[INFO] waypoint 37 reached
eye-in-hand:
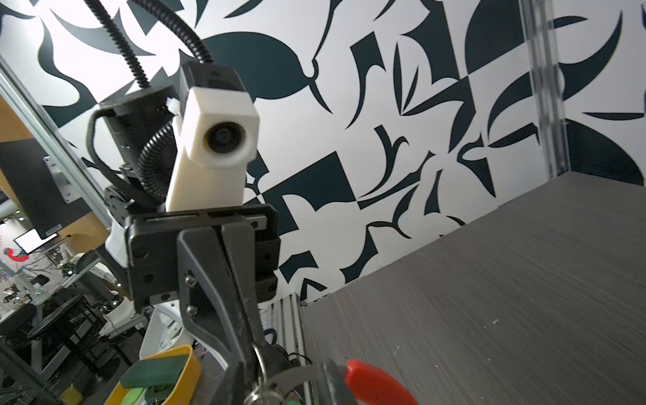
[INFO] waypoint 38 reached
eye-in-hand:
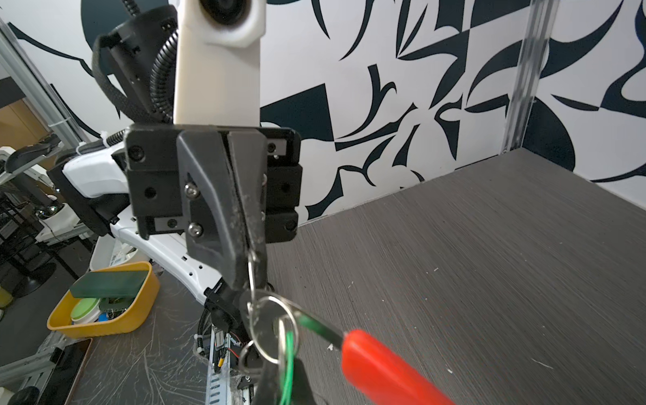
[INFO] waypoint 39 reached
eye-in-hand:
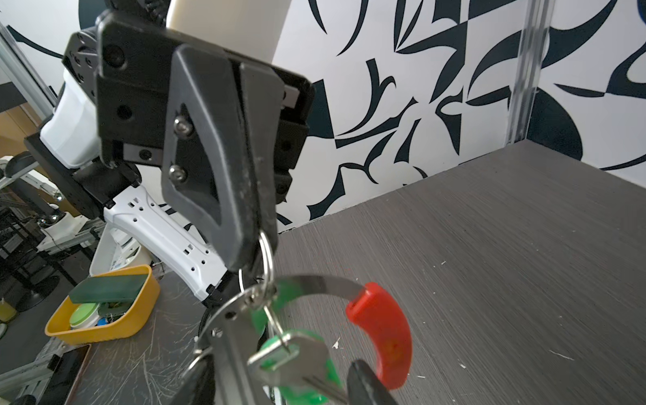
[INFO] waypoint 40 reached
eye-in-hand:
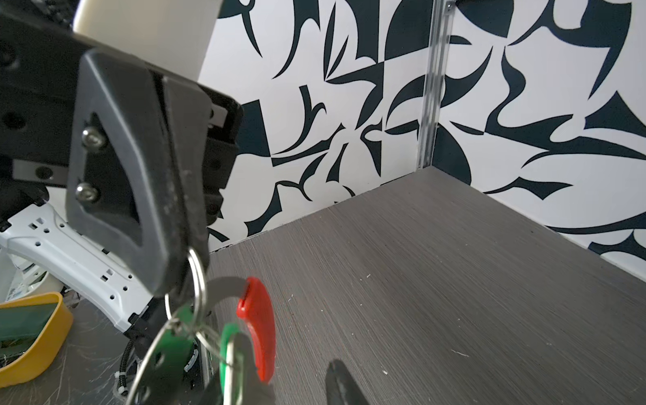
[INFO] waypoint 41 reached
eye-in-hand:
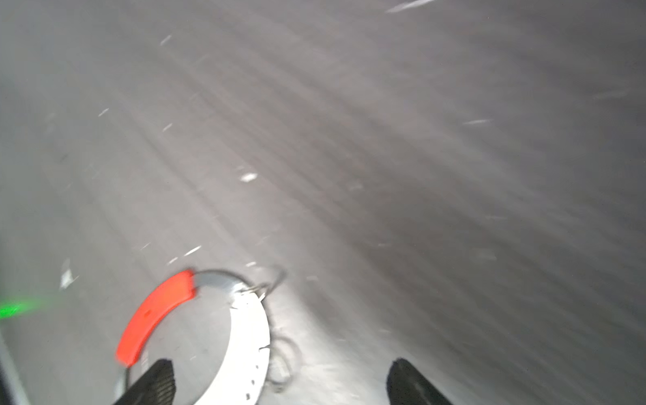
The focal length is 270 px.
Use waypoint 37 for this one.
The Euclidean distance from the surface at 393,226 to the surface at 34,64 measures 35.0 inches.
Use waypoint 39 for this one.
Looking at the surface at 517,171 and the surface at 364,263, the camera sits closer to the surface at 364,263.
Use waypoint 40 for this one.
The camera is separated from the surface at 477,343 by 17.8 inches.
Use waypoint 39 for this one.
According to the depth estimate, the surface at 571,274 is 18.9 inches from the camera.
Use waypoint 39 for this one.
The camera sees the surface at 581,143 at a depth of 27.5 inches.
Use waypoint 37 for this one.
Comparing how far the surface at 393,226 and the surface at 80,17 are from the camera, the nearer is the surface at 80,17.
